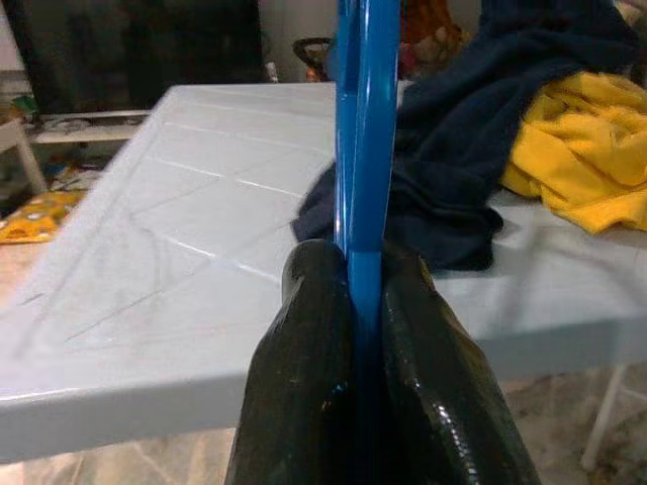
### What distance is the surface at (167, 467) from the camera at?
roughly 33.8in

### Which sits in front relative to the camera, the surface at (132, 253) or the surface at (570, 346)?
the surface at (570, 346)

### Tell me if the surface at (158, 392) is farther away than the surface at (198, 280). True or false?
false

### Compare the surface at (599, 464) with the surface at (169, 148): which one is closer to the camera?
the surface at (169, 148)

